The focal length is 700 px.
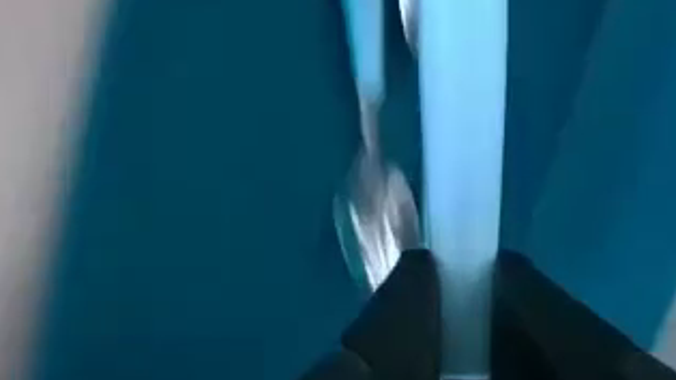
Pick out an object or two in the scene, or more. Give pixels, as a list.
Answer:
- pale blue-handled spoon (456, 48)

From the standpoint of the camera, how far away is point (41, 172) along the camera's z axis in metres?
0.20

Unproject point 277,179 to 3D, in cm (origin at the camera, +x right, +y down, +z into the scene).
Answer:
(-1.8, -0.4, 22.1)

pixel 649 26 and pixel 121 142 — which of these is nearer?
pixel 121 142

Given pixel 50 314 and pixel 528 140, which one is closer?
pixel 50 314

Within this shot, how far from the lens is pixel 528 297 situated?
85mm

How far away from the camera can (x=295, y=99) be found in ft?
0.70

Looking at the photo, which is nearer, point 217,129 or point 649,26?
point 217,129

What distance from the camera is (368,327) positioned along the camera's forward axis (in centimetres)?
7.9

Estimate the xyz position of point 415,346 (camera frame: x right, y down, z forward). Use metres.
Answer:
(0.008, 0.016, 0.073)

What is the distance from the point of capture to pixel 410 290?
8.9cm

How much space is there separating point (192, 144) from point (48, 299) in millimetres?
60

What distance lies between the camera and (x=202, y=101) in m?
0.20

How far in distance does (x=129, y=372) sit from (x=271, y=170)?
7.7 centimetres

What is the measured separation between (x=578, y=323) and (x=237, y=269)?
0.529 ft

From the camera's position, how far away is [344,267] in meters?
0.24

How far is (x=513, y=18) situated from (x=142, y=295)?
151mm

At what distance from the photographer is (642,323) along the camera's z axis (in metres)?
0.22
